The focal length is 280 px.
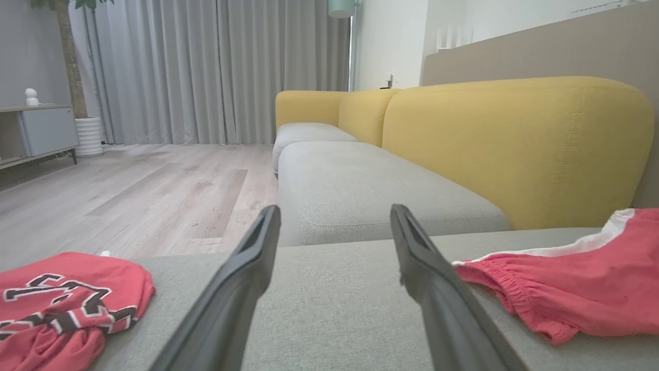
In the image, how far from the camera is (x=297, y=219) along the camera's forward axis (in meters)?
0.663

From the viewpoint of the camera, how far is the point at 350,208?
2.142 feet

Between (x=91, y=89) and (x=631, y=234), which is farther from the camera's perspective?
(x=91, y=89)

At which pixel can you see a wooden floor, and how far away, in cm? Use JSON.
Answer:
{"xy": [141, 191], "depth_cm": 178.4}

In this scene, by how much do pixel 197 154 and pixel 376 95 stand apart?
2019 millimetres

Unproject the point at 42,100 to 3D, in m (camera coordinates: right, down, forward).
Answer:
(-2.594, -0.768, 2.426)

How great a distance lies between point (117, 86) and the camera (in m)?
3.250

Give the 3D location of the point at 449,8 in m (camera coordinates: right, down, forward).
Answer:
(0.777, -1.145, 1.765)

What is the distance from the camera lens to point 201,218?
142.1cm

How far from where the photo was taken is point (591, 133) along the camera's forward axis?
60.4 cm

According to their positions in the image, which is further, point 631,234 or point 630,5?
point 630,5

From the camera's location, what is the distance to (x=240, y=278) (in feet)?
0.237

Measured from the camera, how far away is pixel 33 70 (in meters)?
2.321

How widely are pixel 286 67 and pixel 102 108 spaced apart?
2264mm

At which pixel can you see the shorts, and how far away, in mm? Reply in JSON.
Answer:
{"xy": [588, 282], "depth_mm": 257}

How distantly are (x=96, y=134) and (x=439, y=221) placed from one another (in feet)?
10.899

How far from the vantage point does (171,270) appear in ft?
1.205

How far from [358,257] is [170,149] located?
3.391 m

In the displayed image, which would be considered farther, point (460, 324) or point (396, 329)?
point (396, 329)
